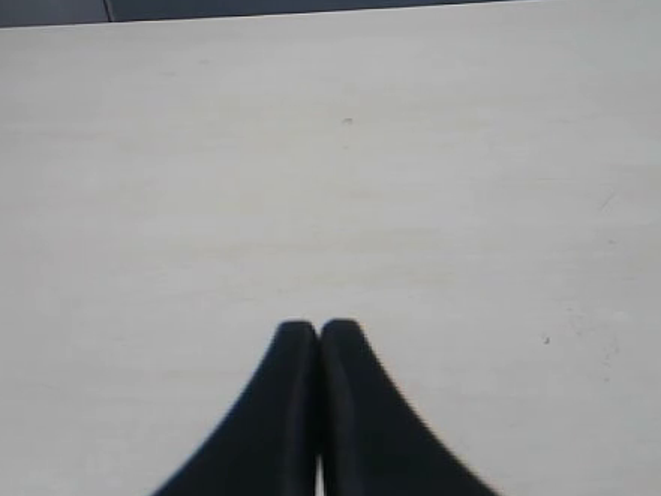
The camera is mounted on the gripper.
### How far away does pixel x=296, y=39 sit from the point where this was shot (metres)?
The depth of pixel x=296, y=39 is 0.647 meters.

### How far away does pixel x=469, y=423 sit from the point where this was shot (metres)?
The depth of pixel x=469, y=423 is 0.323 meters.

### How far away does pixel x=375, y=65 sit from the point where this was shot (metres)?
The depth of pixel x=375, y=65 is 0.598 meters.

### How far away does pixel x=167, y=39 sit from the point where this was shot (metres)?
The depth of pixel x=167, y=39 is 0.662 meters.

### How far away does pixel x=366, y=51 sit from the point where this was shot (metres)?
The depth of pixel x=366, y=51 is 0.619 meters.

